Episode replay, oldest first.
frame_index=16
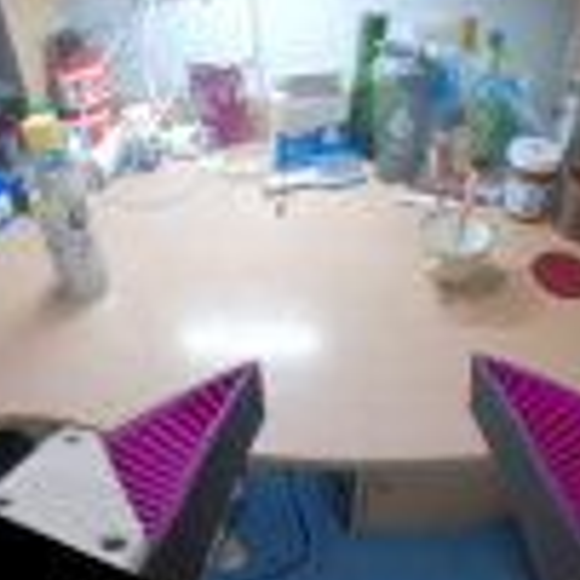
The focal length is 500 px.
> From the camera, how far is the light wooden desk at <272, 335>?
58.0 cm
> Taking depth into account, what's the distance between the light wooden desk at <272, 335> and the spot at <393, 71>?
41.5 cm
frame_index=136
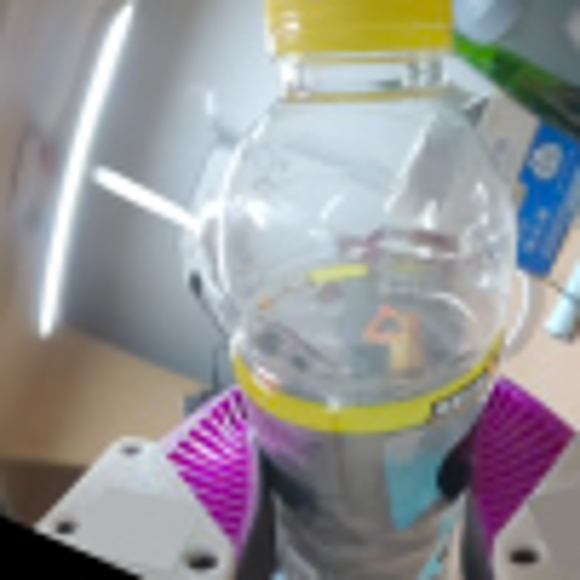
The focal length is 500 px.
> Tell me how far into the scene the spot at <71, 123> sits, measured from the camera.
36.8 cm
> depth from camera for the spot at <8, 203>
36.6 cm
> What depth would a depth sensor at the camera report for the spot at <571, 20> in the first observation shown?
81.9 cm
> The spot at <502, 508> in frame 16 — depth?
104.5 cm
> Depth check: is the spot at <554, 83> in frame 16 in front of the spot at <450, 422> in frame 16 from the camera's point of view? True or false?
false
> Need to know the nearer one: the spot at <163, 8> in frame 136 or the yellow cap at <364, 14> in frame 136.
the yellow cap at <364, 14> in frame 136
